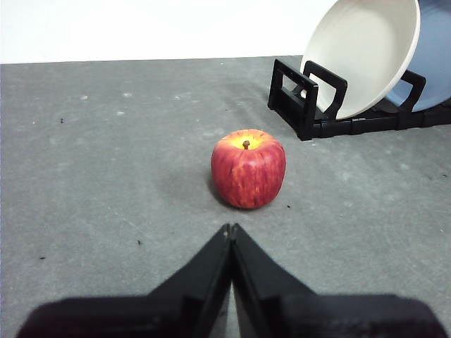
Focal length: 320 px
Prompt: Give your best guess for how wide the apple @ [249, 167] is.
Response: 6.9 cm

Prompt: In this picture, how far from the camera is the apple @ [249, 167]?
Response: 27.7 cm

